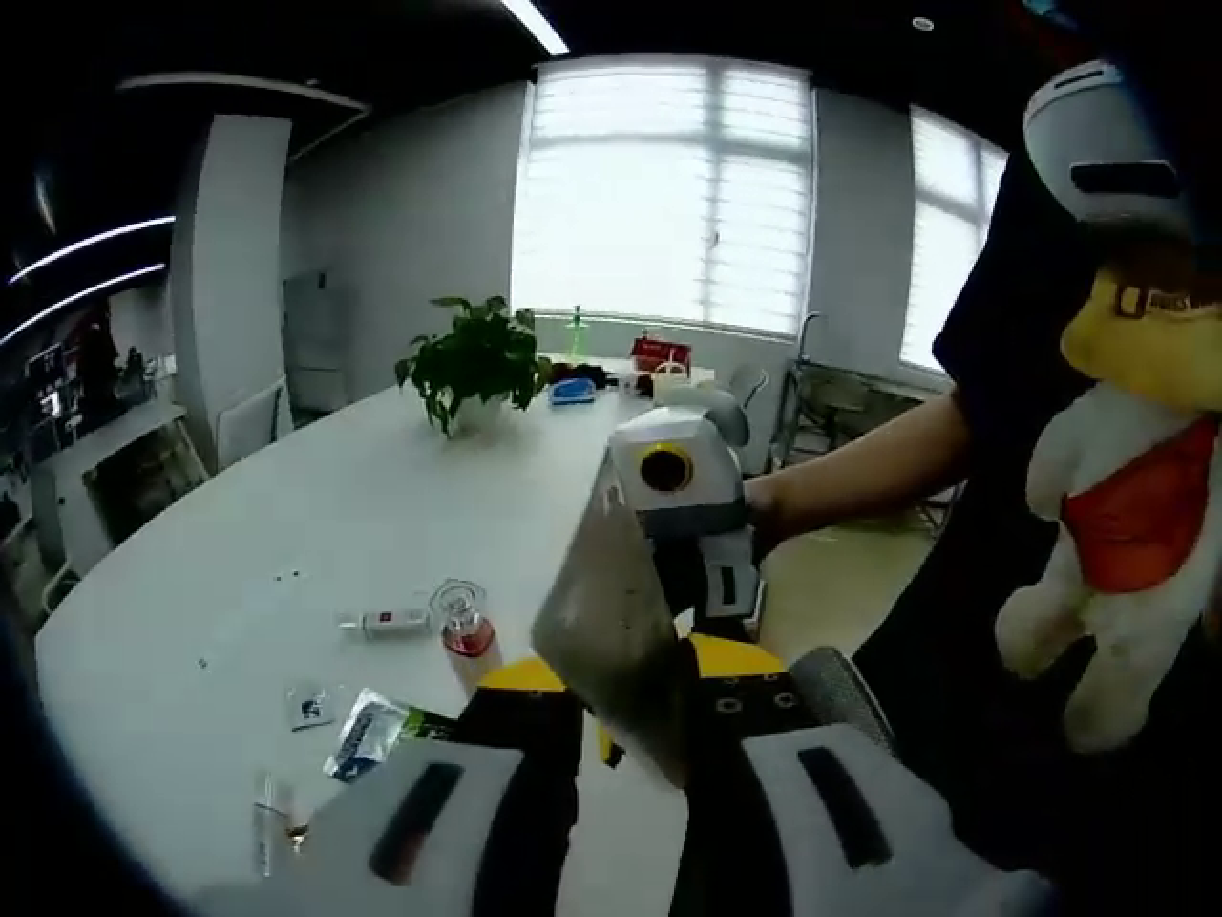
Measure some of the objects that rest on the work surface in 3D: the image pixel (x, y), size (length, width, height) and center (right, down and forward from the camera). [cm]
- small clear tube: [373, 625]; [12.3, 2.5, 3.2]; [-27.5, 20.4, 40.2] cm

